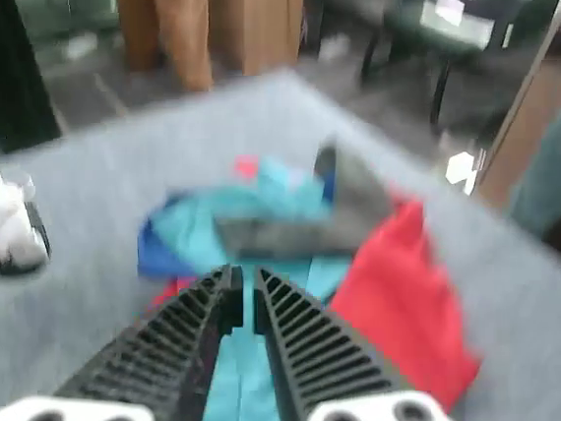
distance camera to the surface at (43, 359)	32 centimetres
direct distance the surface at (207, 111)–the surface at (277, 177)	13 centimetres
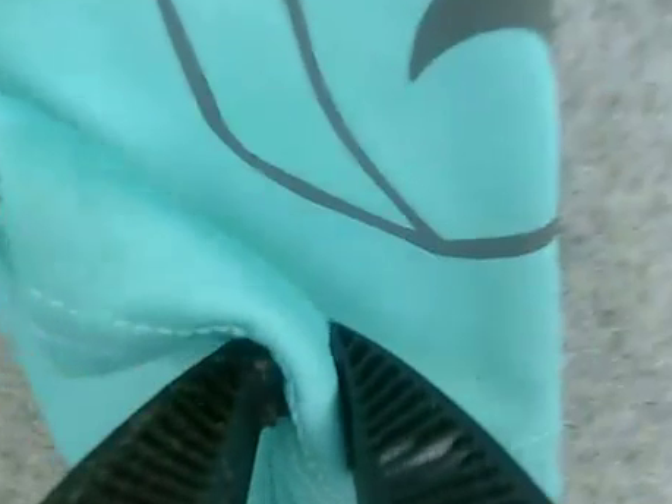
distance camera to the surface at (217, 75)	12 centimetres
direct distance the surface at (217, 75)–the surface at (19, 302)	6 centimetres
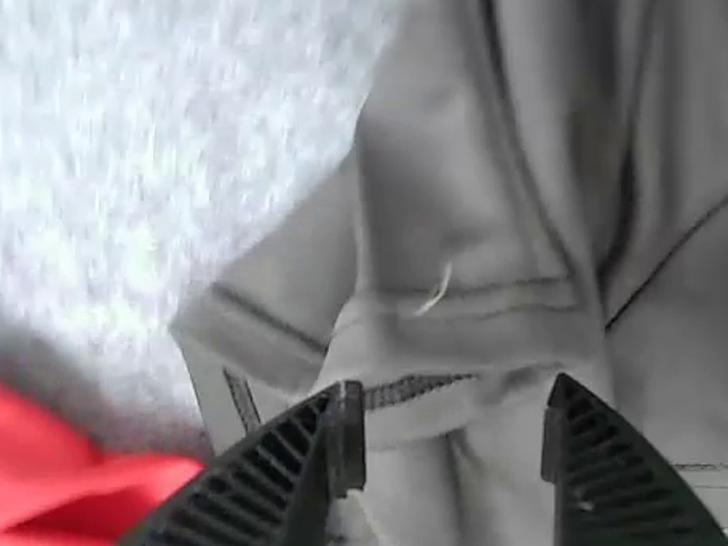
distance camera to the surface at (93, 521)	25 centimetres
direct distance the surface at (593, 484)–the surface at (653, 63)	13 centimetres
